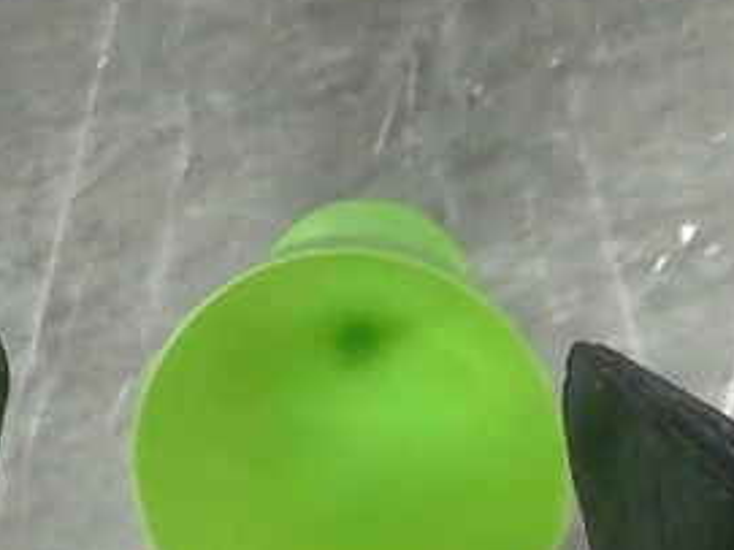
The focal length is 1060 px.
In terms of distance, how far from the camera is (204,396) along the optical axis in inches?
8.86

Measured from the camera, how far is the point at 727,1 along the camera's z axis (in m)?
0.35

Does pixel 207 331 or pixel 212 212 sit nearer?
pixel 207 331

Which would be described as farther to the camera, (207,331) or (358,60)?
(358,60)

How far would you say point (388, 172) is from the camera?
1.171 ft

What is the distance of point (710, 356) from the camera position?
36.4cm

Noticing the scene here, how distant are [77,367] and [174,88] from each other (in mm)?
103

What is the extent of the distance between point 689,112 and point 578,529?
5.70 inches

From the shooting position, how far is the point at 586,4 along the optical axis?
34.8 cm

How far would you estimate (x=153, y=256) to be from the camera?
14.25 inches

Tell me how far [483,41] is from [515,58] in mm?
12

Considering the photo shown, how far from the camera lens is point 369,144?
355mm

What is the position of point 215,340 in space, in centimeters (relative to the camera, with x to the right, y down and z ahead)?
(-3.1, 1.3, 21.5)

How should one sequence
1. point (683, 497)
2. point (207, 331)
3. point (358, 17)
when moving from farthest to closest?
point (358, 17) > point (207, 331) > point (683, 497)

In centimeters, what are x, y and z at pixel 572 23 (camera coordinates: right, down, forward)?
(6.7, -8.3, 34.9)

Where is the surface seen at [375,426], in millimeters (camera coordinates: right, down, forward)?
(2, 39, 279)

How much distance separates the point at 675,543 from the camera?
0.11 metres

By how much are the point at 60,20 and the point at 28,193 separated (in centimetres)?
6.1

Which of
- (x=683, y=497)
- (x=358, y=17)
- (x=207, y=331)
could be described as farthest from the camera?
(x=358, y=17)

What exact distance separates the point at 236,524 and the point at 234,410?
2.7 centimetres

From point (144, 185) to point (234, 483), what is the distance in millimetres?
155

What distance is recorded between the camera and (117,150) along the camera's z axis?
1.171ft

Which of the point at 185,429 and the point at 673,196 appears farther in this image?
the point at 673,196
